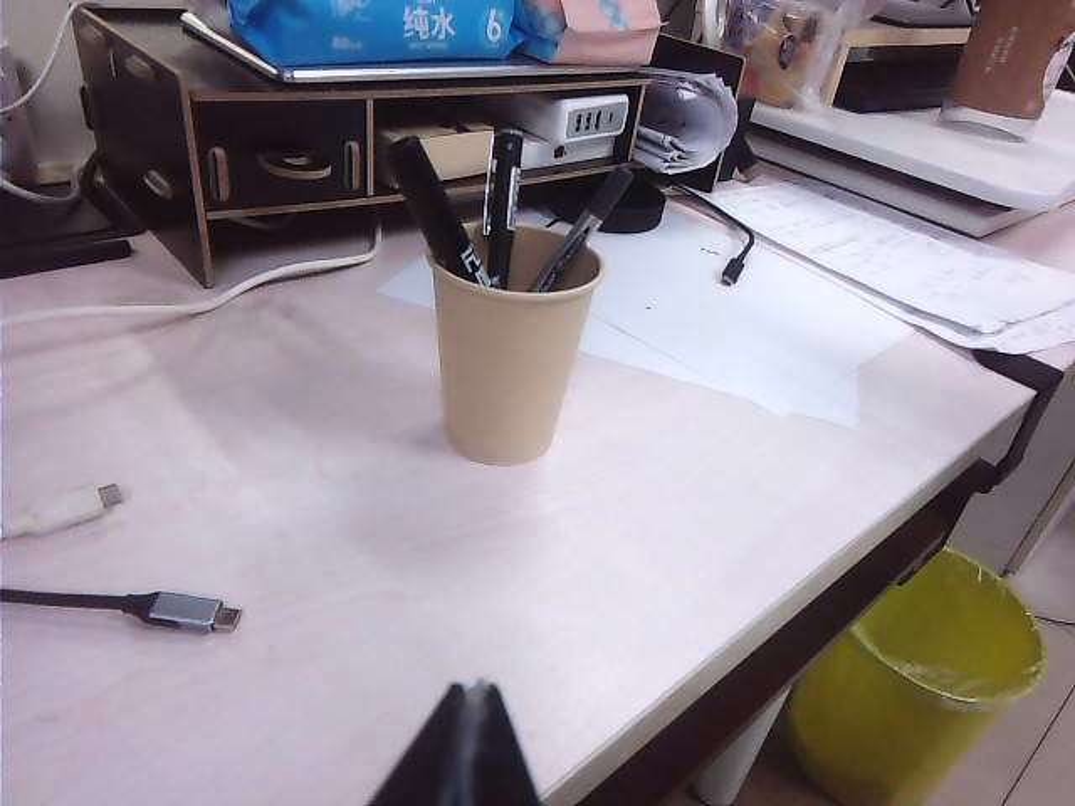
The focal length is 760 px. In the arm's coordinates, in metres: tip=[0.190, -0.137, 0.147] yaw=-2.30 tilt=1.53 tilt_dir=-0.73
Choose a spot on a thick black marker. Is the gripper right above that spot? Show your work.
Thick black marker: at (434, 205)
Where the gripper would land: below the picture
Gap right in the picture ≈ -0.038 m
Gap up in the picture ≈ 0.227 m
Picture right, in the arm's axes = (cos(yaw), sin(yaw)) = (cos(-2.30), sin(-2.30)) = (-0.666, -0.746)
Picture up, in the arm's axes = (-sin(yaw), cos(yaw)) = (0.746, -0.666)
Move = gap right * picture right + gap up * picture up = -0.038 * (-0.666, -0.746) + 0.227 * (0.746, -0.666) = (0.195, -0.123) m
New position = tip + move = (0.190, -0.137) + (0.195, -0.123) = (0.385, -0.260) m
Length of the move = sqrt(0.195^2 + (-0.123)^2) = 0.231 m
Lined up (within 0.02 m)? 0.231 >= 0.02, so no
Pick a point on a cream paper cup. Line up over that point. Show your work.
Cream paper cup: at (508, 360)
Where the gripper would land: below the picture
Gap right in the picture ≈ -0.005 m
Gap up in the picture ≈ 0.221 m
Picture right, in the arm's axes = (cos(yaw), sin(yaw)) = (cos(-2.30), sin(-2.30)) = (-0.666, -0.746)
Picture up, in the arm's axes = (-sin(yaw), cos(yaw)) = (0.746, -0.666)
Move = gap right * picture right + gap up * picture up = -0.005 * (-0.666, -0.746) + 0.221 * (0.746, -0.666) = (0.168, -0.143) m
New position = tip + move = (0.190, -0.137) + (0.168, -0.143) = (0.358, -0.280) m
Length of the move = sqrt(0.168^2 + (-0.143)^2) = 0.221 m
Lined up before the move (within 0.02 m)? 0.221 >= 0.02, so no
